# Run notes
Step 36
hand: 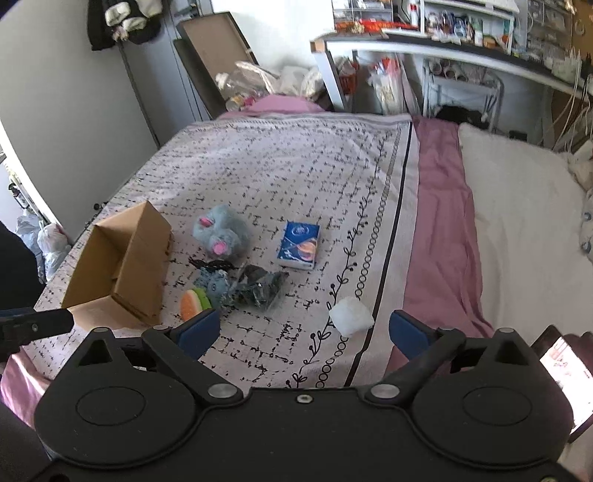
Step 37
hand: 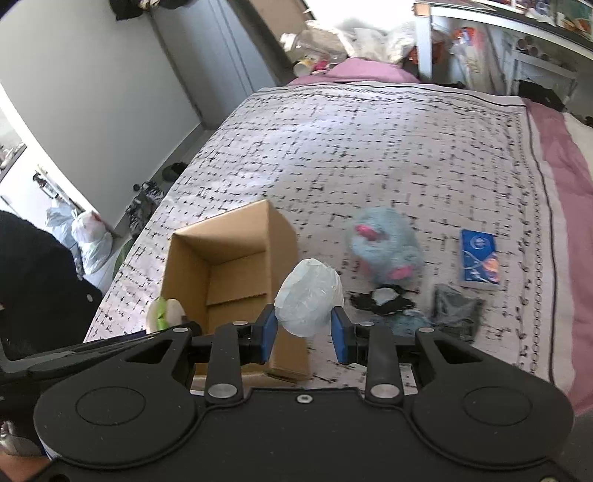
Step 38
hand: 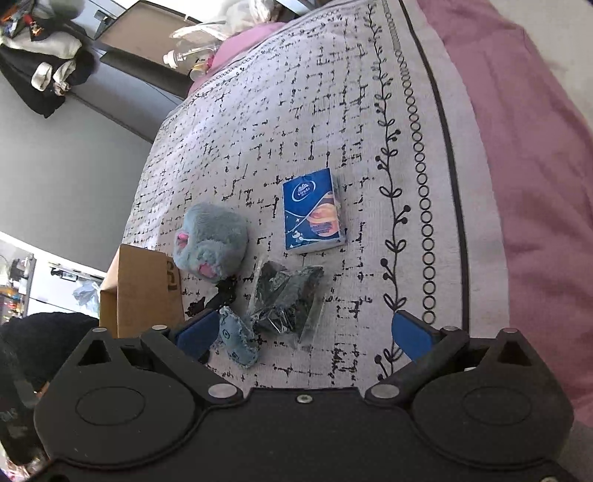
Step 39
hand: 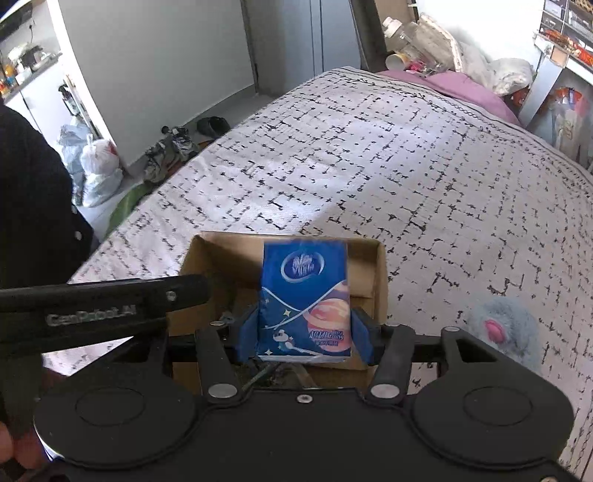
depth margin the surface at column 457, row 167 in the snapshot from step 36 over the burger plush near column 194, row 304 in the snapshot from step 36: 13.7 cm
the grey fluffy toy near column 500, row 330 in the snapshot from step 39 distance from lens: 17.9 cm
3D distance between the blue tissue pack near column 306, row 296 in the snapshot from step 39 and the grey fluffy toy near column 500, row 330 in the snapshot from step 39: 17.2 cm
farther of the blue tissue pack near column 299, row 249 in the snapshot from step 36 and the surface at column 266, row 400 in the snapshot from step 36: the blue tissue pack near column 299, row 249 in the snapshot from step 36
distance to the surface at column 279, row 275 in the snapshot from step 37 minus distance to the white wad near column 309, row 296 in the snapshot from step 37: 15.6 cm
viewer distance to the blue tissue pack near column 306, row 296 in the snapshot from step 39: 13.7 cm
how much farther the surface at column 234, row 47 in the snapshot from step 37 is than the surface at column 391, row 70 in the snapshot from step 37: 49.2 cm
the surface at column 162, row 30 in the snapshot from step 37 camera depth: 111.6 cm
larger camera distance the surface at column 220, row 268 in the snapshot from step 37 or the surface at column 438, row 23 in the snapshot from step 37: the surface at column 438, row 23 in the snapshot from step 37
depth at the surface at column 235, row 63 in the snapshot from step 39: 134.9 cm
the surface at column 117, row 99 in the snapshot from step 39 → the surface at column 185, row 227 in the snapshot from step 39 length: 110.3 cm
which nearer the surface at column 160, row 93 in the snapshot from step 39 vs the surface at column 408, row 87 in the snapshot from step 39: the surface at column 408, row 87 in the snapshot from step 39
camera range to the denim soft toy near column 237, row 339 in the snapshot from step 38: 24.4 cm
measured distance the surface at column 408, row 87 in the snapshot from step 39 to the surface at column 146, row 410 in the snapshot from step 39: 66.2 cm
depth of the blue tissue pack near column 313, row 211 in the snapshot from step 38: 25.0 cm
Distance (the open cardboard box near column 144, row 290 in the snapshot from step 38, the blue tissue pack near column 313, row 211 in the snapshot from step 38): 25.3 cm
